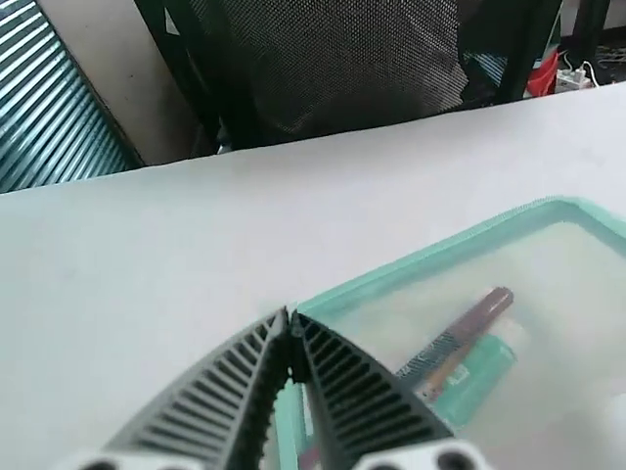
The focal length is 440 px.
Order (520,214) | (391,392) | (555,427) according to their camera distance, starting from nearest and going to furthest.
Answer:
(391,392) → (555,427) → (520,214)

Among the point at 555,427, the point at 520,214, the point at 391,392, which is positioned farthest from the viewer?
the point at 520,214

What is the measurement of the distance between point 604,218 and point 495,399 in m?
0.151

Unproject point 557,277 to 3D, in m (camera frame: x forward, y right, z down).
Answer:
(0.276, 0.157, 0.029)

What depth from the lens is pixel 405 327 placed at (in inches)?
10.49

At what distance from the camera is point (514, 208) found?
30.8cm

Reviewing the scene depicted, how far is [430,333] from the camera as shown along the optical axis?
10.32 inches

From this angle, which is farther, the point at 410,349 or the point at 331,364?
the point at 410,349

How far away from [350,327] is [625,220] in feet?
0.639

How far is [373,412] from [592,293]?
24.2cm

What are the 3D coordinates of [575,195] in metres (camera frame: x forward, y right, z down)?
(0.310, 0.189, -0.024)

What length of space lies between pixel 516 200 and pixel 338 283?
0.141 metres

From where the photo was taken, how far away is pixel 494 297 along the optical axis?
27.1 centimetres

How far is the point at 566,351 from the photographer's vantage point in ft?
0.806

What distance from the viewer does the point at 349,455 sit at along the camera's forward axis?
0.077m

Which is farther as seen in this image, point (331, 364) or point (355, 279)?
point (355, 279)

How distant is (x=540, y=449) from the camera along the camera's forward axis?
21.6 centimetres

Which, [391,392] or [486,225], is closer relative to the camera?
[391,392]

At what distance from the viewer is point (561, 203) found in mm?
308

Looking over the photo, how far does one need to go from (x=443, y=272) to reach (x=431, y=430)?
220 mm

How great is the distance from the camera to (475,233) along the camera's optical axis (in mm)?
295

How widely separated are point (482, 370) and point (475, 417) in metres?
0.026

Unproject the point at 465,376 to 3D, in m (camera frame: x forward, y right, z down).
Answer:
(0.241, 0.088, 0.079)
